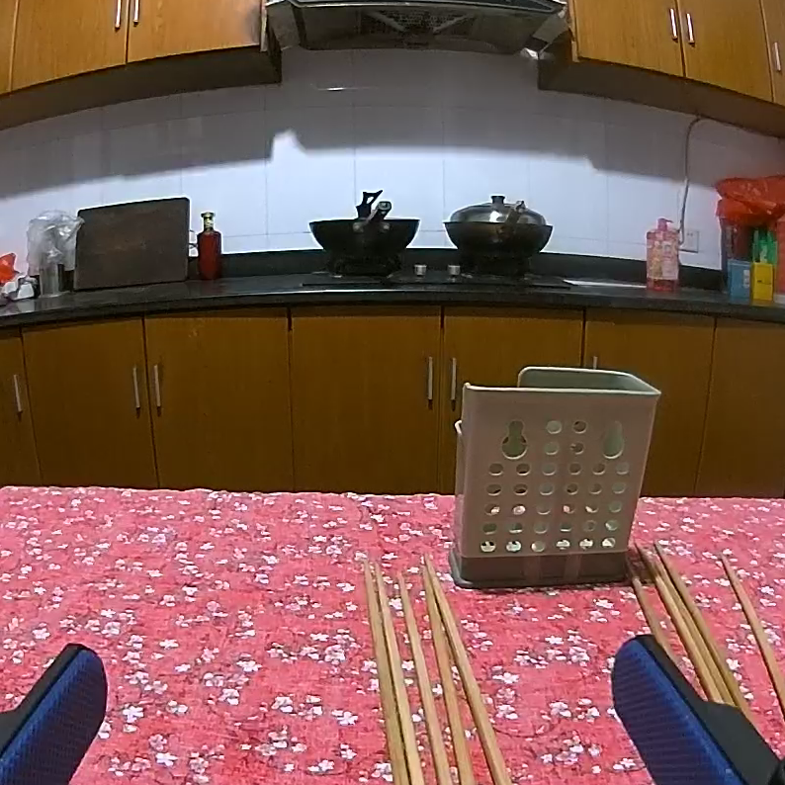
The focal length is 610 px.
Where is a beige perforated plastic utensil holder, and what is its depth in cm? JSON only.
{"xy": [551, 450], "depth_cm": 38.3}
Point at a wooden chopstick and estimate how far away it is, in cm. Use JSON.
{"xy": [436, 593], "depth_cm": 40.4}
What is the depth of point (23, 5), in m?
1.286
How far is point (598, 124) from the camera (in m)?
1.794
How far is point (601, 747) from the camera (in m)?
0.266
